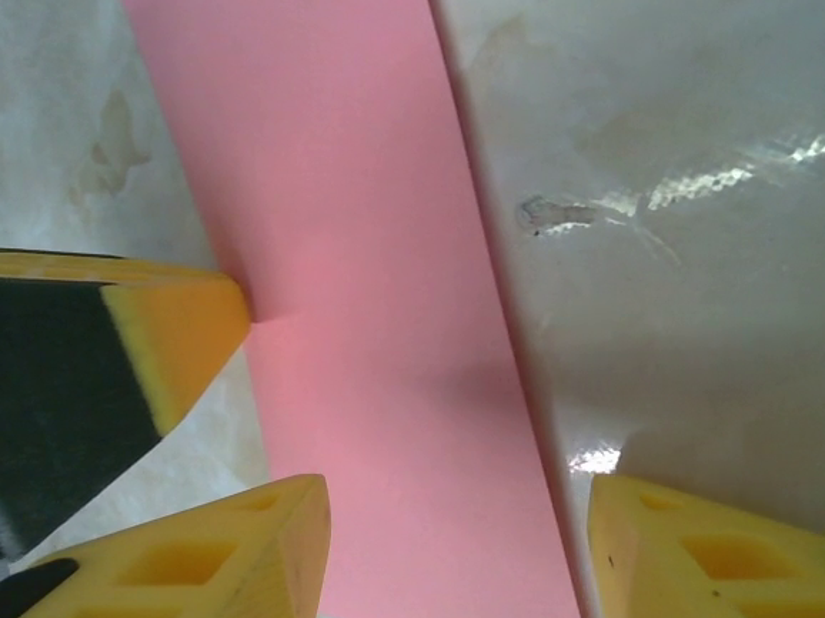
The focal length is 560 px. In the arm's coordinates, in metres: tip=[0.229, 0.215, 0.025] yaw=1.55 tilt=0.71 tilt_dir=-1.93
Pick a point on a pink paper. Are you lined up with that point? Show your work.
Pink paper: at (293, 53)
Spot straight below the gripper: (518, 457)
Offset right in the image ≈ -0.058 m
Offset up in the image ≈ 0.078 m
Image right, in the arm's axes = (cos(yaw), sin(yaw)) = (cos(1.55), sin(1.55)) = (0.021, 1.000)
Image up, in the arm's axes = (-sin(yaw), cos(yaw)) = (-1.000, 0.021)
Move = offset right × image right + offset up × image up = -0.058 × (0.021, 1.000) + 0.078 × (-1.000, 0.021) = (-0.079, -0.056) m
New position = tip + move = (0.229, 0.215) + (-0.079, -0.056) = (0.150, 0.159) m
Distance to move = √((-0.079)² + (-0.056)²) = 0.097 m
Lined up (within 0.02 m)? 0.097 ≥ 0.02, so no
